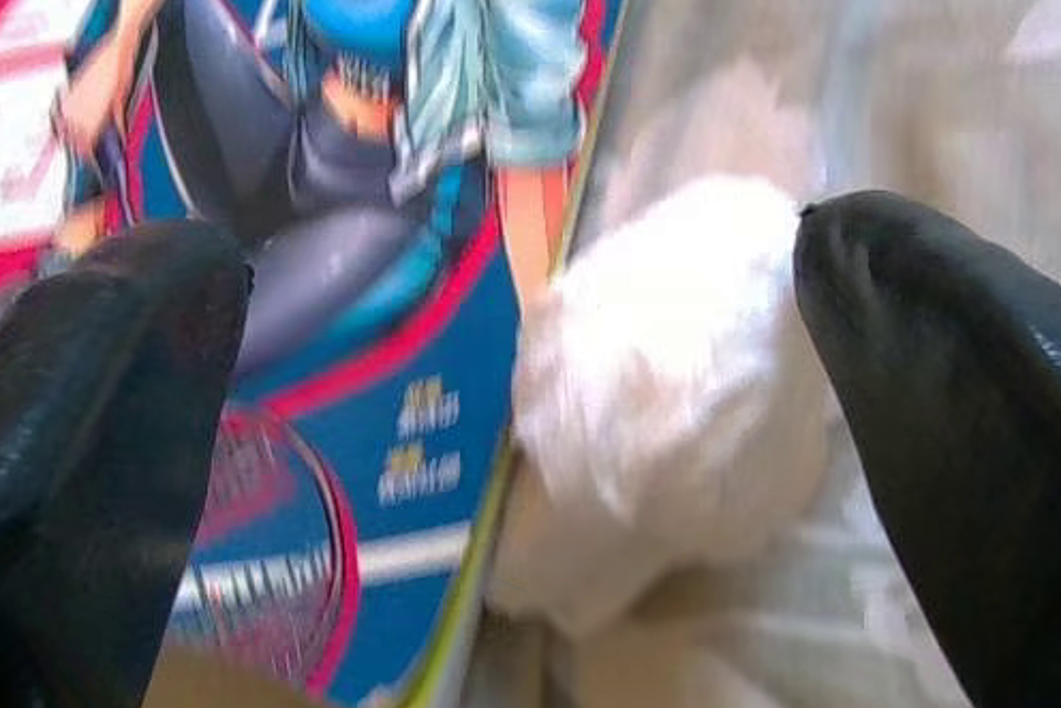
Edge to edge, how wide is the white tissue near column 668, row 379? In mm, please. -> I'd put it at 44 millimeters.
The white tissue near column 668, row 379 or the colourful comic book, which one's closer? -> The white tissue is closest.
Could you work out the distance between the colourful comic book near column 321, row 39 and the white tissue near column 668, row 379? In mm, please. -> I'd say 108 millimeters.
